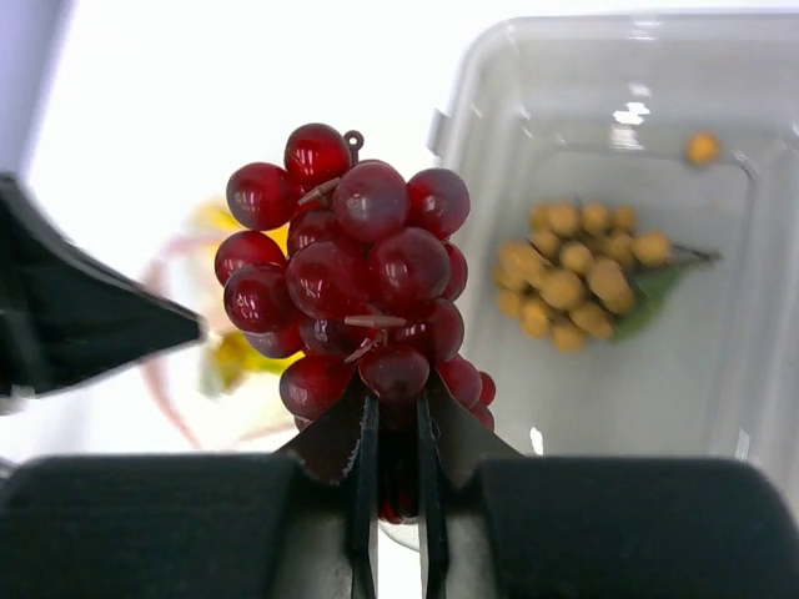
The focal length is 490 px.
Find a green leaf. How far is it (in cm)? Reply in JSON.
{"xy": [653, 286], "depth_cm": 36.8}
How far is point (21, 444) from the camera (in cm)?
61.7
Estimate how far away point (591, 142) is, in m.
0.44
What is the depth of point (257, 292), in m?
0.13
